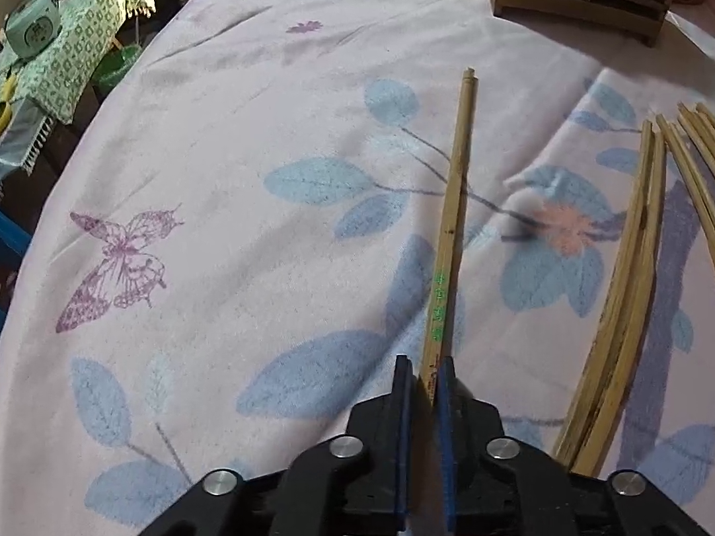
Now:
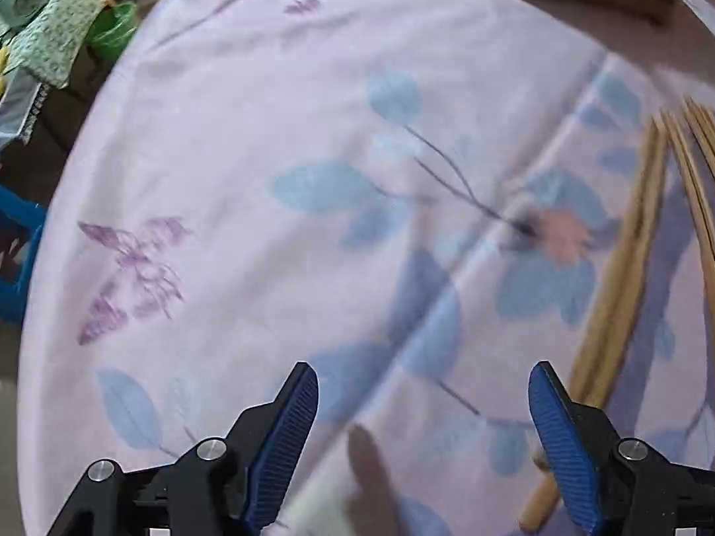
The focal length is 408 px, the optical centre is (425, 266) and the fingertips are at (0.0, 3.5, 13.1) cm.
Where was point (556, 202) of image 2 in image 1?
[557, 196]
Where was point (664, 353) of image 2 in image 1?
[682, 343]
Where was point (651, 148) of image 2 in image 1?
[650, 149]
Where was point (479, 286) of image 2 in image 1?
[481, 275]
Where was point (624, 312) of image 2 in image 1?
[636, 302]
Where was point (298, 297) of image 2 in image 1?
[289, 286]
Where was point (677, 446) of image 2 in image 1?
[707, 440]
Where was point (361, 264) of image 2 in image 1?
[356, 254]
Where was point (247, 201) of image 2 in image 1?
[241, 194]
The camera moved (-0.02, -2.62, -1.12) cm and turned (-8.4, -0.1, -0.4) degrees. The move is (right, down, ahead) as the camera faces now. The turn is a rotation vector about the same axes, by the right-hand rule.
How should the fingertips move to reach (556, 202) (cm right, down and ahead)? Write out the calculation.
In image 1: (557, 196)
Lens distortion: small
Without the rotation = (557, 196) rotated by (8.4, 0.1, 0.4) degrees = (563, 133)
Shift in y = 133 - 202 = -69 px
Pixels from centre = 133 - 266 = -133 px
Depth = (focal length * move down - pixels from centre * move ahead) / shift = (408 * (-2.62) - (-133) * (-1.12)) / (-69) = (-1068.96 - 148.96) / (-69) = -1217.92 / (-69) = 17.7 cm
Right of the camera ~ 6.0 cm
Down from the camera ~ -2.9 cm
From the fingertips = (right, down, depth) - fingertips = (6.0, -2.9, 17.7) - (0.0, 3.5, 13.1) = (6.0, -6.4, 4.6) cm
Between the fingers? no
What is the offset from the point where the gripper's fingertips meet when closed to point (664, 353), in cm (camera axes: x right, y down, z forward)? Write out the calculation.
In image 1: (682, 343)
Lens distortion: large, but it mostly cancels out here
Without the rotation = (682, 343) rotated by (8.4, 0.1, 0.4) degrees = (678, 284)
Shift in y = 284 - 353 = -69 px
Pixels from centre = 284 - 266 = 18 px
Depth = (focal length * move down - pixels from centre * move ahead) / shift = (408 * (-2.62) - 18 * (-1.12)) / (-69) = (-1068.96 - (-20.16)) / (-69) = -1048.8 / (-69) = 15.2 cm
Right of the camera ~ 10.4 cm
Down from the camera ~ 3.8 cm
From the fingertips = (right, down, depth) - fingertips = (10.4, 3.8, 15.2) - (0.0, 3.5, 13.1) = (10.4, 0.3, 2.1) cm
Between the fingers? no
